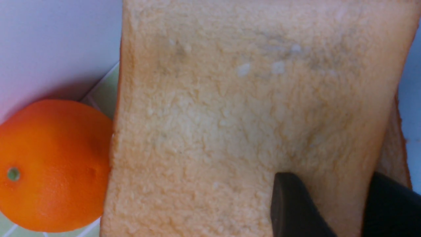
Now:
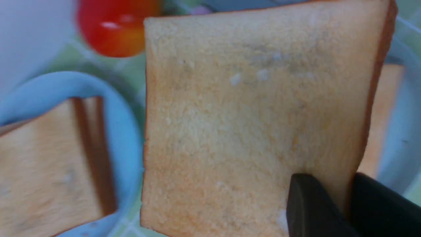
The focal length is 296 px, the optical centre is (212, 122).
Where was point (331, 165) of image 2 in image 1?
moved
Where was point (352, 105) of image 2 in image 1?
moved
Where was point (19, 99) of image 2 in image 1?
out of view
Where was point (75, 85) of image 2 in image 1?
out of view
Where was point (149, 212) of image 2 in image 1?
moved
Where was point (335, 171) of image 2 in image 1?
moved
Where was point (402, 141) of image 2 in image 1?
out of view
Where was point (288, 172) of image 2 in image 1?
moved
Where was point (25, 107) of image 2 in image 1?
out of view
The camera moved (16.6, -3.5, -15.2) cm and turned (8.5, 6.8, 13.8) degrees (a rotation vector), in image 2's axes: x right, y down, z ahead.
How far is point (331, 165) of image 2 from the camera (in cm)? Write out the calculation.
Same point in image 1: it moved, so can't triangulate
Depth ≈ 10.7 cm
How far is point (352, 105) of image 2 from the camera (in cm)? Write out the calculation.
Same point in image 1: it moved, so can't triangulate
Depth ≈ 10.5 cm
